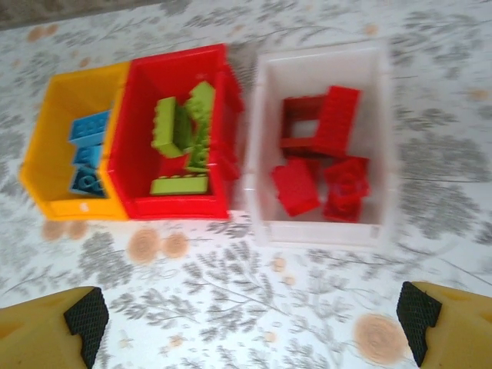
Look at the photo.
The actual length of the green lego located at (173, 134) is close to 2.6 inches.
